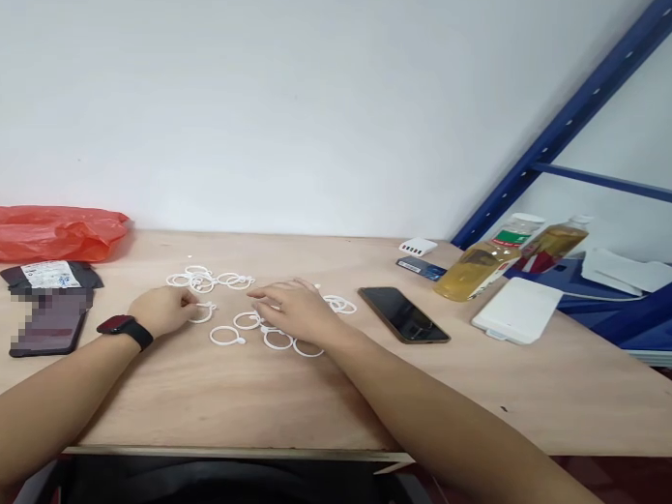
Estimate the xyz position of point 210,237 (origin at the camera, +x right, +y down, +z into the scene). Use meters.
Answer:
(-0.293, -0.054, 0.689)

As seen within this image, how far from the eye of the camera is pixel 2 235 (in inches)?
14.21

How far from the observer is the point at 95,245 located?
476mm

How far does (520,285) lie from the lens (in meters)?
0.73

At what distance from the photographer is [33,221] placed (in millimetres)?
480

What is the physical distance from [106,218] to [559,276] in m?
1.15

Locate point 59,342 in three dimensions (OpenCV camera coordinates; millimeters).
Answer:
(-354, 159, 286)

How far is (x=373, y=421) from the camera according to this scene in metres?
0.35

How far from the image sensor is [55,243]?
41.6 centimetres

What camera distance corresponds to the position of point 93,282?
41.7 cm

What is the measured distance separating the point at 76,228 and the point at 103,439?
472 mm

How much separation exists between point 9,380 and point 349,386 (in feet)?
1.42

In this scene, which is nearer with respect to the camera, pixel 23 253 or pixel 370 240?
pixel 23 253

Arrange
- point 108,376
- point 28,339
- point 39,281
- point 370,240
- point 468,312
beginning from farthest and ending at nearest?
point 370,240 → point 468,312 → point 39,281 → point 28,339 → point 108,376

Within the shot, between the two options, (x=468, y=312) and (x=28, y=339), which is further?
(x=468, y=312)

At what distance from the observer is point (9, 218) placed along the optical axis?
45.2cm

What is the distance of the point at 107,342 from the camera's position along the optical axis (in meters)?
0.26

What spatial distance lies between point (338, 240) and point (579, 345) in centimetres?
45.1

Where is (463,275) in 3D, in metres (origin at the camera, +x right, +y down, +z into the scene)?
(0.207, 0.061, 0.670)

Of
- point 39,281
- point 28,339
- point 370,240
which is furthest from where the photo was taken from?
point 370,240

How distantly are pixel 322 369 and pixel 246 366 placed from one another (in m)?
0.10

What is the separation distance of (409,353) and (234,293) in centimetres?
28.1

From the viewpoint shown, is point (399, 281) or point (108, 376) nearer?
point (108, 376)
